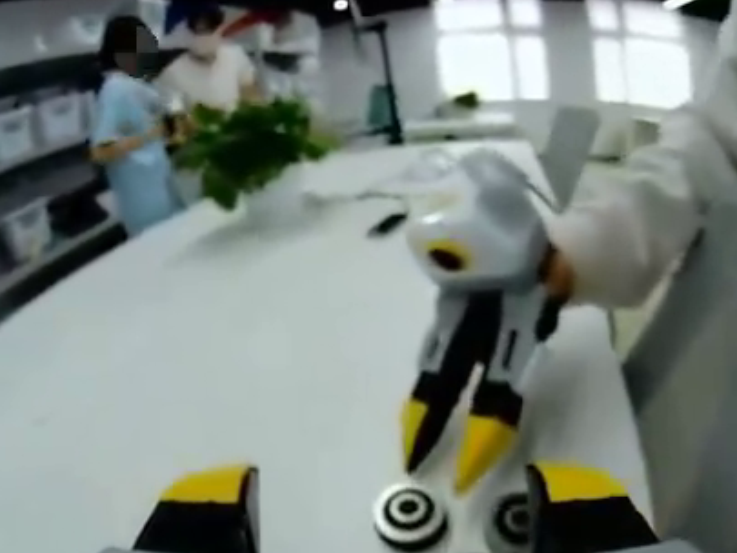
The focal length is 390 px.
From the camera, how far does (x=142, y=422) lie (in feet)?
1.02

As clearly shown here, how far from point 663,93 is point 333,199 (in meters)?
4.97

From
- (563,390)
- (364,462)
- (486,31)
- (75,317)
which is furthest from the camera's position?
(486,31)

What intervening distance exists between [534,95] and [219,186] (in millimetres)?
4567

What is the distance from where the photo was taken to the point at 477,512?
199 mm

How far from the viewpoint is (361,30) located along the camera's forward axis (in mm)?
1837

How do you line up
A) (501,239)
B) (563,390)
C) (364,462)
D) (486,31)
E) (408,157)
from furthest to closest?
(486,31) → (408,157) → (563,390) → (364,462) → (501,239)

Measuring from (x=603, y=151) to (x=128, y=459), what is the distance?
5.23 metres

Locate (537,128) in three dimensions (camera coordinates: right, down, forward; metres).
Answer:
(2.083, -1.868, 4.250)

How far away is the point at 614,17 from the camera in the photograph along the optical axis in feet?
10.78

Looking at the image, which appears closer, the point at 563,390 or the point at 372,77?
the point at 563,390

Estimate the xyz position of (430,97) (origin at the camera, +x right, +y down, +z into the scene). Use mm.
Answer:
(768, -2298, 4540)

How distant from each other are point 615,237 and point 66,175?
2911 mm

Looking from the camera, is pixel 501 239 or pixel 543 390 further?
pixel 543 390

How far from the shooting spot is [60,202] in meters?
1.76

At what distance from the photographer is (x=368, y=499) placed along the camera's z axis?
22.1 centimetres

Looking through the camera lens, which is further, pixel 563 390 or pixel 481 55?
pixel 481 55

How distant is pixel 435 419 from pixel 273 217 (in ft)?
2.22

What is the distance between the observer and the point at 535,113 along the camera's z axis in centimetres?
418.2

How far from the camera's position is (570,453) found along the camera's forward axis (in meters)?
0.22

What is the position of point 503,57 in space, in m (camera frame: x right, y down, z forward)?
(1.630, -2.737, 4.043)

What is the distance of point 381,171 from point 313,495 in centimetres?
113.3

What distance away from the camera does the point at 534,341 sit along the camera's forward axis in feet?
0.68
